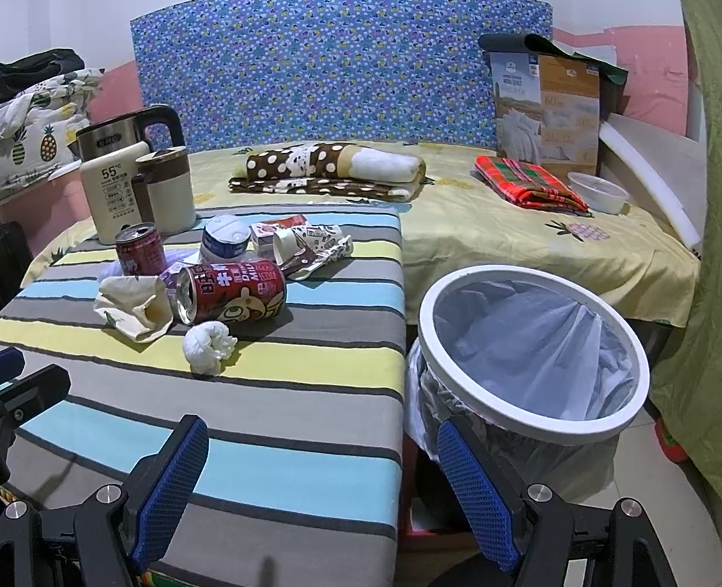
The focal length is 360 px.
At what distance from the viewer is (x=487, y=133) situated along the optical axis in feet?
4.777

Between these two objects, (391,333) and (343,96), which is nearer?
(391,333)

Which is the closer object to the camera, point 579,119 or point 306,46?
point 579,119

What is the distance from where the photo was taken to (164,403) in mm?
230

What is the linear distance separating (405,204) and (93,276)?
2.194 feet

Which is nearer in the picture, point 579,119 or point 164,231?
point 164,231

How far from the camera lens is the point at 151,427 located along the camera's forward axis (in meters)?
0.209

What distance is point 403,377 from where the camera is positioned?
272mm

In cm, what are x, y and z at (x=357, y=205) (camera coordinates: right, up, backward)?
(-0.3, 14.9, -59.3)

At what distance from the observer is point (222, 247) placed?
33.5 centimetres

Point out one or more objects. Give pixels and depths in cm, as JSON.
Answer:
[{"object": "cream paper bag", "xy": [135, 305], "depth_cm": 29.8}, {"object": "crumpled white tissue", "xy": [208, 346], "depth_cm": 24.9}, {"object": "tipped red can", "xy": [233, 298], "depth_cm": 27.0}, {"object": "white-blue cup", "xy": [225, 239], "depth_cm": 33.4}, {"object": "patterned paper cup", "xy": [308, 239], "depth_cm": 39.8}, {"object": "kettle", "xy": [120, 183], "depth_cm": 46.4}]

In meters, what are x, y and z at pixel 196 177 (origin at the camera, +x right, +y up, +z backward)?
(-0.566, 0.425, -1.114)

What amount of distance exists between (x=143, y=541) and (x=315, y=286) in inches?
12.82

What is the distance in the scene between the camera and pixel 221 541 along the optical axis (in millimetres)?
147

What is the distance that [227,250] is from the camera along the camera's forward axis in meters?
0.339

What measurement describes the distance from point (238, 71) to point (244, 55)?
0.281 feet

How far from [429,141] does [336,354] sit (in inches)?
57.38

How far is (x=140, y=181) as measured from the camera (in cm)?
42.5
